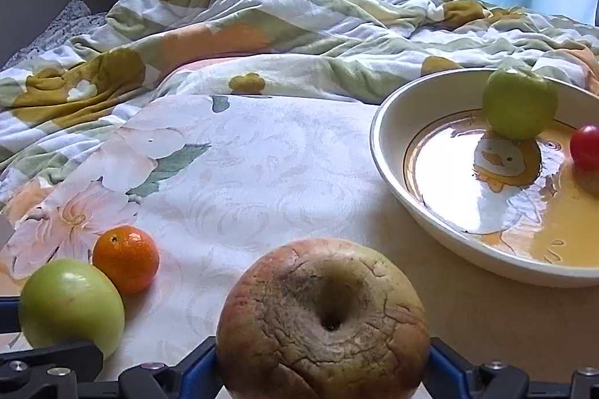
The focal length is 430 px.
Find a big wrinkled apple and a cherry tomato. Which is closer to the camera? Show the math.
Big wrinkled apple: pixel (324, 341), depth: about 10.6 cm
Cherry tomato: pixel (591, 147), depth: about 22.5 cm
Compare the depths: 10.6 < 22.5
Closer: big wrinkled apple
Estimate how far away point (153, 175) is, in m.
0.286
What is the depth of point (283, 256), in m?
0.121
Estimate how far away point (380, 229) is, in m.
0.229
